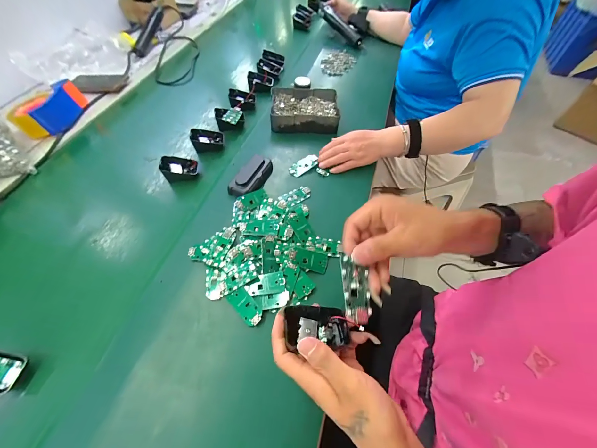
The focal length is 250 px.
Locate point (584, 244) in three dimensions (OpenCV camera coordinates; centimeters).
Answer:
(24.7, 1.7, 21.7)

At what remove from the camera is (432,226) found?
0.252 metres

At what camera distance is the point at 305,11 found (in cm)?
101.4

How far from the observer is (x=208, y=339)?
1.157 ft

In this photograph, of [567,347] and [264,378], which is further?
[264,378]

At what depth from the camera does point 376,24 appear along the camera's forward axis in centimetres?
88.4

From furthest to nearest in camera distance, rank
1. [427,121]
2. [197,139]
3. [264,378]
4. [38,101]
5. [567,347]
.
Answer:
[38,101] > [197,139] > [427,121] > [264,378] > [567,347]

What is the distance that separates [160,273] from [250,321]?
171 mm

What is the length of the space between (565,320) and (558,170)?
190.5cm

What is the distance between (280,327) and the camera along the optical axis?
26.4 cm

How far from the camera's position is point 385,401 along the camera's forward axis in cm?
21.1

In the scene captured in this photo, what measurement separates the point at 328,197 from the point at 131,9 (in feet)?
3.589

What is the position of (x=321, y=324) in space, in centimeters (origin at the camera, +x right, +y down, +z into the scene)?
(2.5, 11.2, 28.0)

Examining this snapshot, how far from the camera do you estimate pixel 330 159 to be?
1.733ft

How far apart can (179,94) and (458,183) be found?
38.92 inches

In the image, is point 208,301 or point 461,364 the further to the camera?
point 208,301

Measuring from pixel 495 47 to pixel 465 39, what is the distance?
0.197 feet

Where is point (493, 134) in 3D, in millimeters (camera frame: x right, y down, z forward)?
(377, -173, 488)

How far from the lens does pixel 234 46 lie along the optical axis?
1.151 meters

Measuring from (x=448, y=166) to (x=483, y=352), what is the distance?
0.605 m

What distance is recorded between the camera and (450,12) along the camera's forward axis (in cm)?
52.0

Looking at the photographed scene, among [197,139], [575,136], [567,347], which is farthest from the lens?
[575,136]
